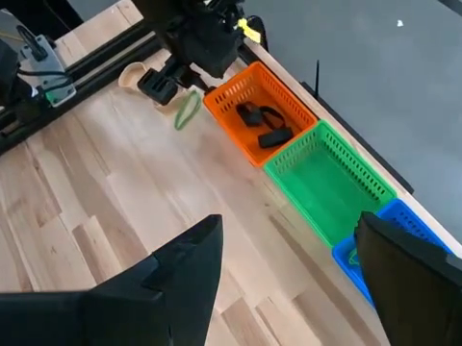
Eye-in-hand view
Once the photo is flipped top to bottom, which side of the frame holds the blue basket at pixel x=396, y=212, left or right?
right
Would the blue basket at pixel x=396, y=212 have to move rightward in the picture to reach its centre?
no
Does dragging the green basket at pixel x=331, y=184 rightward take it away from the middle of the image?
yes
